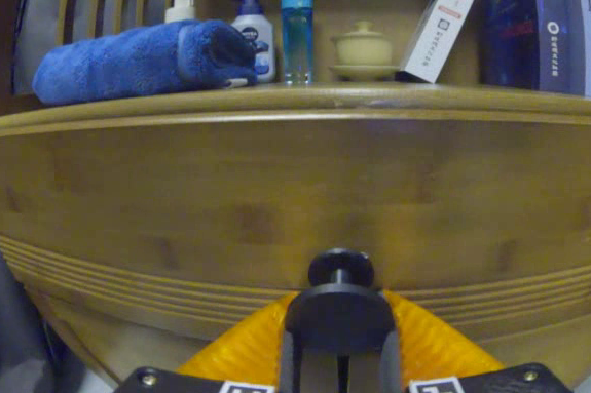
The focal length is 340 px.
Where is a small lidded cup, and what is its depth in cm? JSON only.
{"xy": [363, 50], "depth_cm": 35.6}
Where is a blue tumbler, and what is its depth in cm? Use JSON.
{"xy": [296, 33], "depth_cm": 37.2}
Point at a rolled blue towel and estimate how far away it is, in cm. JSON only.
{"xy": [139, 62], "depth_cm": 18.1}
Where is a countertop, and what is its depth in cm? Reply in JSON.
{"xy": [344, 103], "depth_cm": 12.2}
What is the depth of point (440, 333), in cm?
9.9
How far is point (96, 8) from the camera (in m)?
0.251
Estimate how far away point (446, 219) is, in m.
0.127
